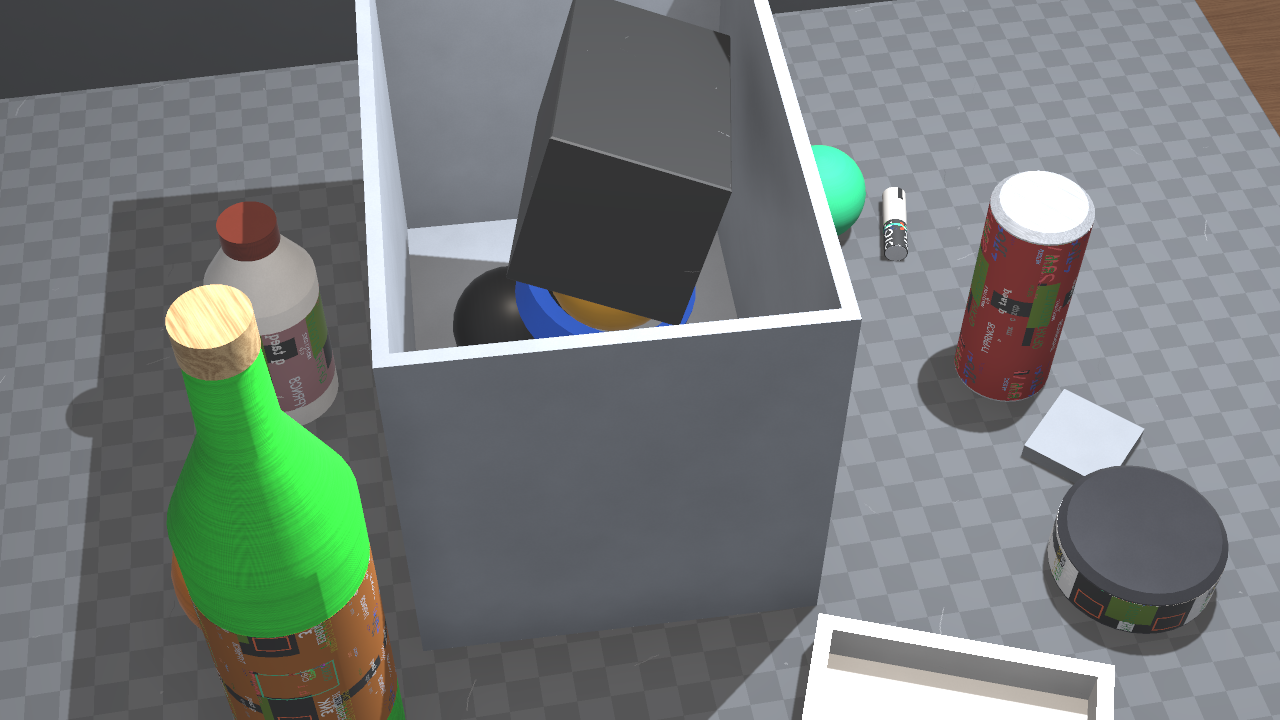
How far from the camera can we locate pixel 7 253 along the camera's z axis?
1.025 metres

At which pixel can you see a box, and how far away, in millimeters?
(627, 161), 738 millimeters

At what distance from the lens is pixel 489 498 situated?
76.0 cm

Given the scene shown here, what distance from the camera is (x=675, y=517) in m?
0.792

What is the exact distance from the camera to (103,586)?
87.4 cm

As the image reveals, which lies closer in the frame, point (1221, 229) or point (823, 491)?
point (823, 491)

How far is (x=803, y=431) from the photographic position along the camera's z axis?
0.754 m

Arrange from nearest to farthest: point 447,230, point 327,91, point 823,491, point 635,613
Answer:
point 823,491, point 635,613, point 447,230, point 327,91

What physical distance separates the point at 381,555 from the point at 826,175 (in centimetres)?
33.8

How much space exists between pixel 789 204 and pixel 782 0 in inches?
21.93

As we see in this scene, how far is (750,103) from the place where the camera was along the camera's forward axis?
34.41 inches

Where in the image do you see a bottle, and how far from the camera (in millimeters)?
(272, 535), 647 millimeters

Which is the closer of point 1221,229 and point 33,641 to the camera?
point 33,641

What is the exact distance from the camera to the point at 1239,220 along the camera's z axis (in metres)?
1.049

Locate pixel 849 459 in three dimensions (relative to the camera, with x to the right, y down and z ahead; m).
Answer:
(0.114, 0.054, 0.929)

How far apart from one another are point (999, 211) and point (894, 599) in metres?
0.205

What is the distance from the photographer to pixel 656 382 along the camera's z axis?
0.714 m

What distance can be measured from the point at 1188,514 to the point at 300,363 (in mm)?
466

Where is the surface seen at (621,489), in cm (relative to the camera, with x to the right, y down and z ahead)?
(-0.8, 5.8, 76.9)
